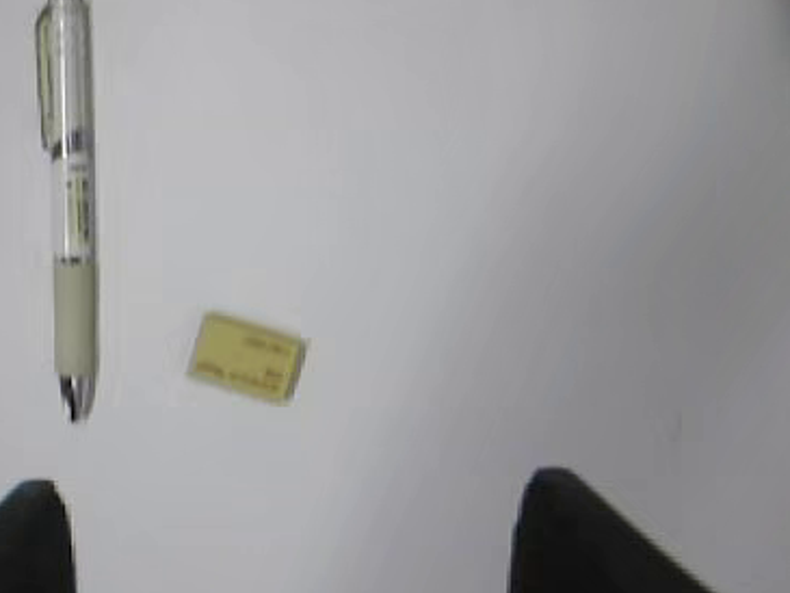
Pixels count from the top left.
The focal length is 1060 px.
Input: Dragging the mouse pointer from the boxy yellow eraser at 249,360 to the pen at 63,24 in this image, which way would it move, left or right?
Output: Left
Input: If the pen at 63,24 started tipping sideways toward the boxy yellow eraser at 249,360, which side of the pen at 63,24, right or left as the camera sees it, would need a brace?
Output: Right
